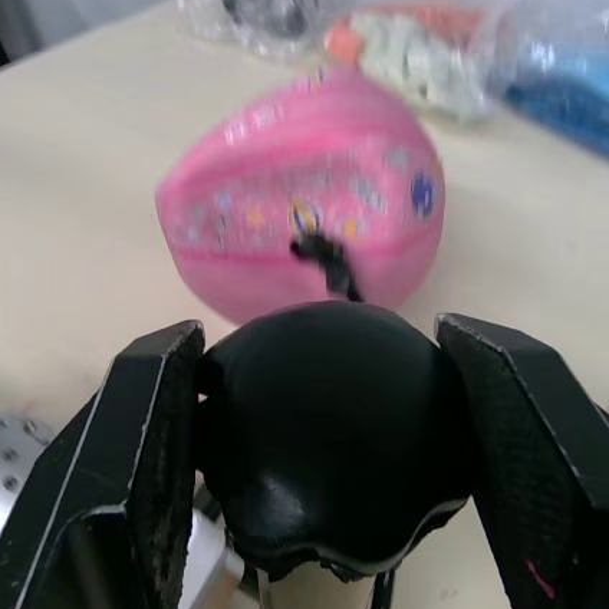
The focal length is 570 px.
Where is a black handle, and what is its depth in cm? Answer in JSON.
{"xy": [329, 435], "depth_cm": 7.6}
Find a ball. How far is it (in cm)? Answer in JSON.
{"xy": [299, 211], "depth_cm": 30.5}
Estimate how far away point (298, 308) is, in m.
0.10
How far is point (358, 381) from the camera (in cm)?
8.2
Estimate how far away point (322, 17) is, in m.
0.67
